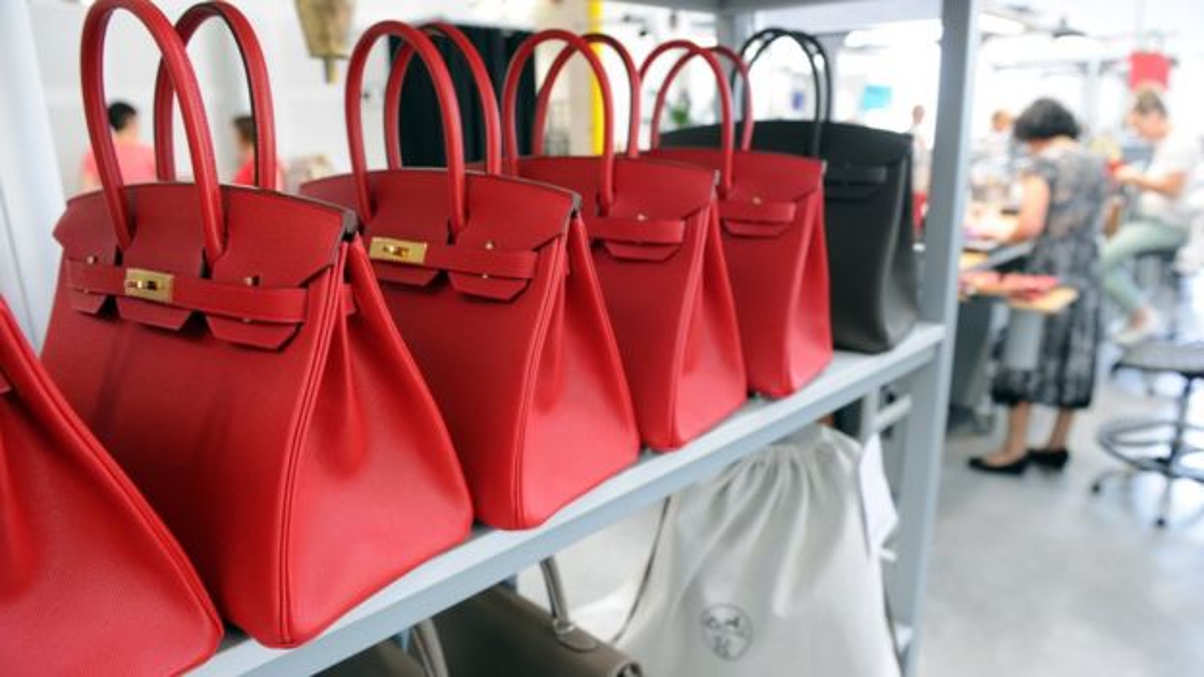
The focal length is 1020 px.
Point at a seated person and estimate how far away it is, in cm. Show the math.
Location: (1150, 211)
Endpoints: (1127, 344), (1160, 95)
Span in the image = sqrt((1160 - 1127)^2 + (344 - 95)^2) = 251 px
Real span: about 114.1 cm
Depth = focal length * real span / span in the image = 1020 * 114.1 / 251 = 463.7 cm
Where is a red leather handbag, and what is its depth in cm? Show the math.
Location: (492, 311)
Endpoints: (369, 29), (574, 496)
Span in the image = sqrt((574 - 369)^2 + (496 - 29)^2) = 510 px
Real span: about 44.3 cm
Depth = focal length * real span / span in the image = 1020 * 44.3 / 510 = 88.6 cm
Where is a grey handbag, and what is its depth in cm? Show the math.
Location: (848, 207)
Endpoints: (766, 29), (905, 334)
Span in the image = sqrt((905 - 766)^2 + (334 - 29)^2) = 335 px
Real span: about 42.0 cm
Depth = focal length * real span / span in the image = 1020 * 42.0 / 335 = 127.9 cm
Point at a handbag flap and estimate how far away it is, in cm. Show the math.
Location: (178, 261)
Endpoints: (66, 257), (332, 261)
Span in the image = sqrt((332 - 66)^2 + (261 - 257)^2) = 266 px
Real span: about 19.8 cm
Depth = focal length * real span / span in the image = 1020 * 19.8 / 266 = 75.9 cm
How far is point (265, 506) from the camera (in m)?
0.740
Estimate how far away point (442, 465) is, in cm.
83.2
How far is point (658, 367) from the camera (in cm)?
99.6
